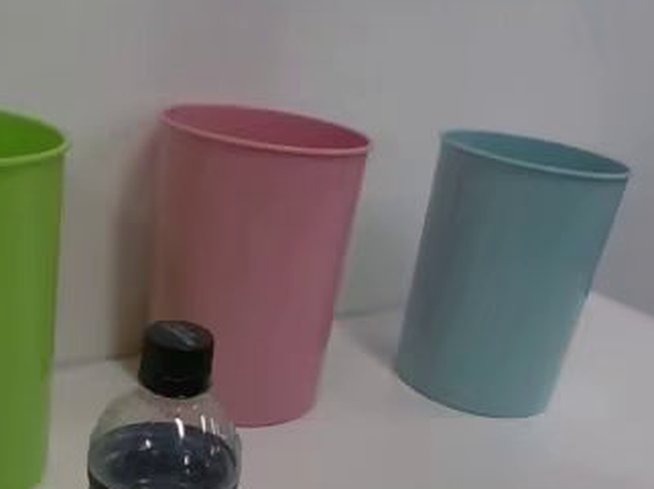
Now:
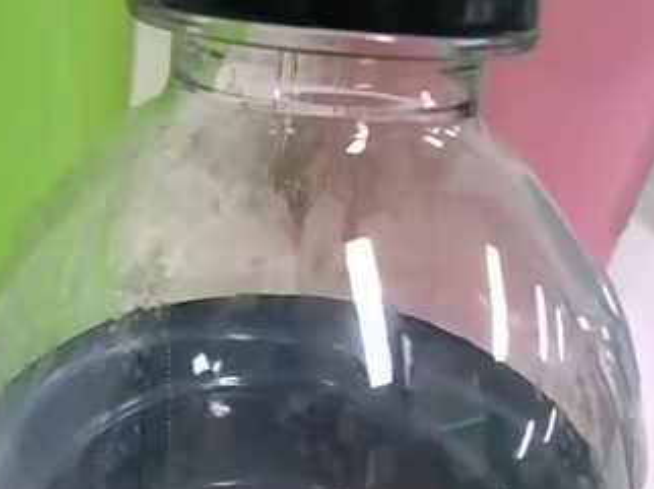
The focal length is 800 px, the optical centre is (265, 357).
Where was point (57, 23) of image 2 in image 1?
[31, 315]
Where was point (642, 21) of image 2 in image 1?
[297, 265]
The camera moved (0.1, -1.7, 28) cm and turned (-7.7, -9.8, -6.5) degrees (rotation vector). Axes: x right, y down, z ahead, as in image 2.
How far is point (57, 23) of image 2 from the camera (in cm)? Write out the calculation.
Same point in image 1: (31, 315)
Lens distortion: small
Without the rotation = (31, 315) rotated by (7.7, 9.8, 6.5) degrees = (183, 191)
Disparity in y = 191 - 23 = 168 px
Pixels from centre = 191 - 357 = -166 px
Depth = (focal length × move down - pixels from centre × move ahead) / disparity = (800 × (-1.7) - (-166) × 28) / 168 = (-1360 - (-4648)) / 168 = 3288 / 168 = 19.6 cm
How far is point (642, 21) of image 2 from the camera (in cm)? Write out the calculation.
Same point in image 1: (297, 265)
Lens distortion: small
Without the rotation = (297, 265) rotated by (7.7, 9.8, 6.5) degrees = (456, 163)
Disparity in x = 456 - 642 = -186 px
Pixels from centre = 456 - 265 = 191 px
Depth = (focal length × move right - pixels from centre × move ahead) / disparity = (800 × 0.1 - 191 × 28) / (-186) = (80 - 5348) / (-186) = -5268 / (-186) = 28.3 cm
